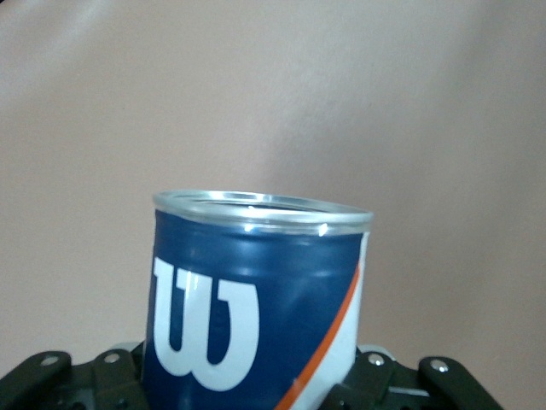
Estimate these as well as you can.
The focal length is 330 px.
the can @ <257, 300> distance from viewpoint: 3.3in
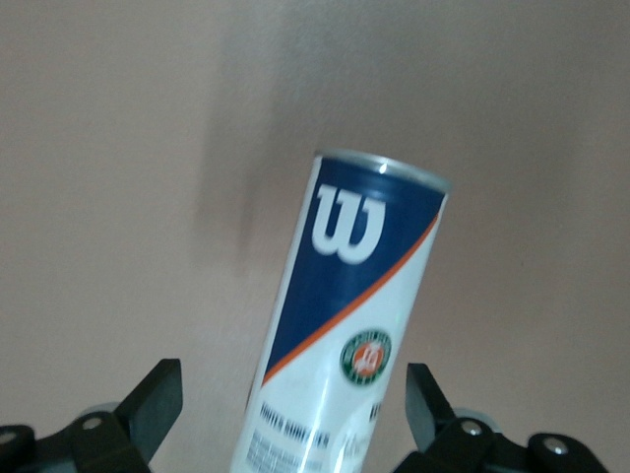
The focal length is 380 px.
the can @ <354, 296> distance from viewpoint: 7.1in
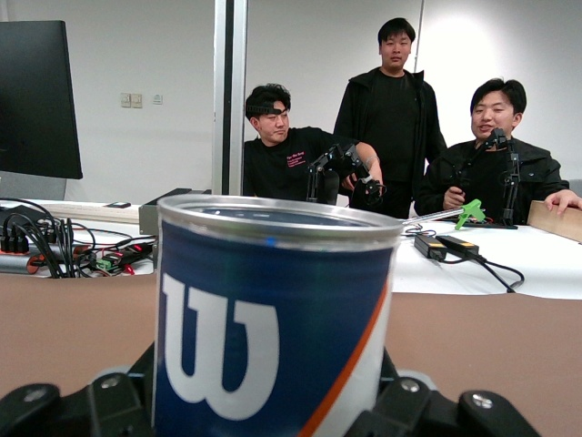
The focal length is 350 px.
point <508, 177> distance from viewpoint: 48.1in
